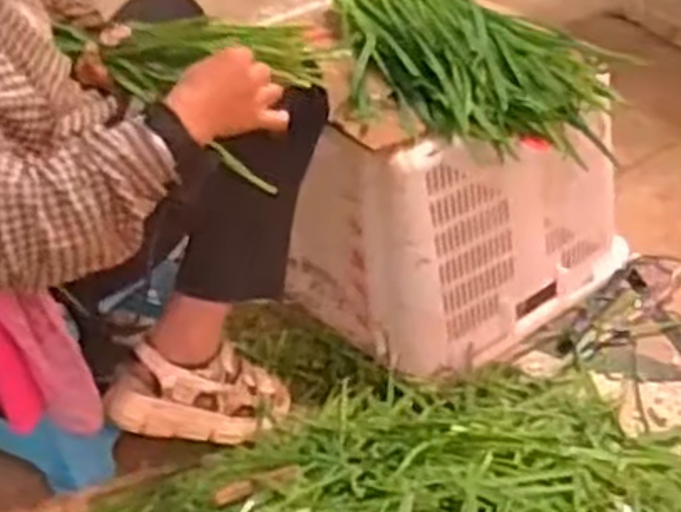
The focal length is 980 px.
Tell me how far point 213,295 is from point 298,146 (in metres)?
0.218

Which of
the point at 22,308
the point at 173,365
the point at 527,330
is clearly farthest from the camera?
the point at 527,330

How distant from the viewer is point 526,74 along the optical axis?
1245mm

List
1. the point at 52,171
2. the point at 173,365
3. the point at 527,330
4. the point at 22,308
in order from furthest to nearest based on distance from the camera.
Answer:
the point at 527,330 > the point at 173,365 > the point at 22,308 > the point at 52,171

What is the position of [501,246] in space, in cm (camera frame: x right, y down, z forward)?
(22.6, -1.3, 136.1)

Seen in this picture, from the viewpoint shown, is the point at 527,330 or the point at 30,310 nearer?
the point at 30,310

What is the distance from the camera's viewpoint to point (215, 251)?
4.112 ft

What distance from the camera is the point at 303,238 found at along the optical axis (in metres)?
1.526

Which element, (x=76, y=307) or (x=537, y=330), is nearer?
(x=76, y=307)

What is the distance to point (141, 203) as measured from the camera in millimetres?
965

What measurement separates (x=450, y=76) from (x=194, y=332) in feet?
1.514

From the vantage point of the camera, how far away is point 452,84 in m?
1.240

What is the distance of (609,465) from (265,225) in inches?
20.53

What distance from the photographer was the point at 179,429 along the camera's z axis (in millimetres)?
1296

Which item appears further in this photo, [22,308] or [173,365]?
[173,365]

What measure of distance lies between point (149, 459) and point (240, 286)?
28.3 centimetres

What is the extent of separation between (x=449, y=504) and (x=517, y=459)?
11.2cm

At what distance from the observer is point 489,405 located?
1.293m

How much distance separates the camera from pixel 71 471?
1.340 meters

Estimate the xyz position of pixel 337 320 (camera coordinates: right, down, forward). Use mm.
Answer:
(-4, 98, 1505)

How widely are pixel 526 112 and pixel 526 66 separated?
84 millimetres

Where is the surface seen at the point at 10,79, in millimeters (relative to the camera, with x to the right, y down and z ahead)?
(-298, -161, 937)

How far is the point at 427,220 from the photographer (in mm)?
1265
